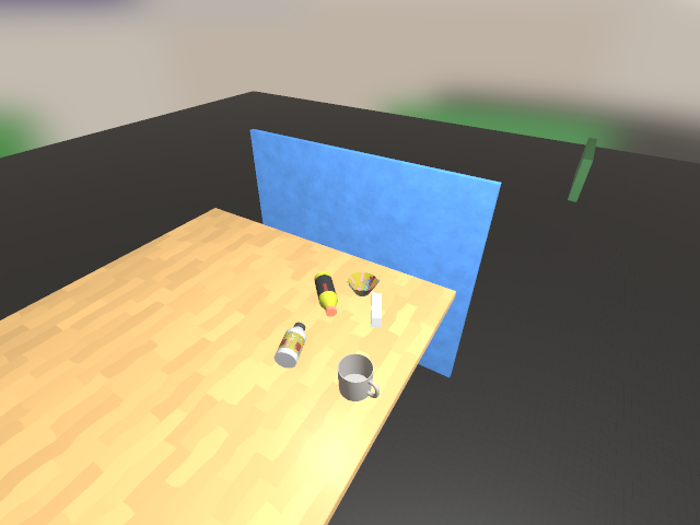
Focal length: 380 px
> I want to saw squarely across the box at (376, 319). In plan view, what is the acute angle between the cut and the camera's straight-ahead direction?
87°
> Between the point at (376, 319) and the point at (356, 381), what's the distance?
184 mm
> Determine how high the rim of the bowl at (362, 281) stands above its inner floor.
33 mm
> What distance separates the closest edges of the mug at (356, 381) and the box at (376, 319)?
155 mm
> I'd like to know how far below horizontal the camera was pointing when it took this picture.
36°
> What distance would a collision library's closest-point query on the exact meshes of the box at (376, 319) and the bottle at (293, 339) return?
173 mm
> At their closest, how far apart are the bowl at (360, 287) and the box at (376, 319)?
11 mm
